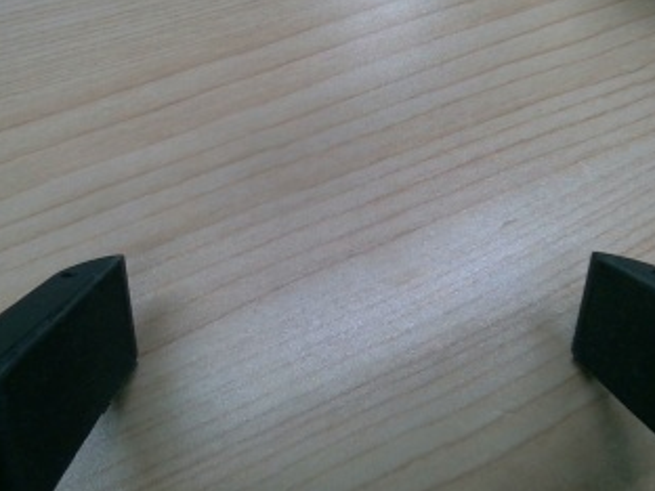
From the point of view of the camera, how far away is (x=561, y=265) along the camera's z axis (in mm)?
108

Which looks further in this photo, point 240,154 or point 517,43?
point 517,43

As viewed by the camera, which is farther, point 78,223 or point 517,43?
point 517,43

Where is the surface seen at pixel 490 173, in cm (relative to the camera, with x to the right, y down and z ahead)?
(4.2, -1.9, 11.9)

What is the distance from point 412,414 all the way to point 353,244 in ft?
0.129

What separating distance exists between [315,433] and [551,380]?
0.050 metres

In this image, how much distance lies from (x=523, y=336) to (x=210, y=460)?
0.229ft

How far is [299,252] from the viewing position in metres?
0.107

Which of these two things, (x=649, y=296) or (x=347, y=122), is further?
(x=347, y=122)

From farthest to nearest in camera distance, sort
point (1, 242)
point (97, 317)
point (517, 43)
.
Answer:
point (517, 43)
point (1, 242)
point (97, 317)

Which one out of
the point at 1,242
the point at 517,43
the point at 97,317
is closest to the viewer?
the point at 97,317

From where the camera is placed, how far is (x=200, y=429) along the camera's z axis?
8.9 cm

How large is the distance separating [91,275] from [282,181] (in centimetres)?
5.5

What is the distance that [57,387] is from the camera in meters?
0.061

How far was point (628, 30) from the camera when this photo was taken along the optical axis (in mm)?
144

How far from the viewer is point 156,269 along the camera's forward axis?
0.104 m

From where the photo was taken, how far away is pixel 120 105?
0.125 m

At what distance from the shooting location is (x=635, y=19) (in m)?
0.146

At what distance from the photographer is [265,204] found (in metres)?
0.112

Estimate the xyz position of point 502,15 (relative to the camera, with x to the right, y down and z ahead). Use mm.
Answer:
(55, -73, 145)

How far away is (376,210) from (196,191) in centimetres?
4.5

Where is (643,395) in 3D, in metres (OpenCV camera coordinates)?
(0.050, 0.024, 0.075)

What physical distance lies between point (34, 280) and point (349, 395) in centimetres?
7.6
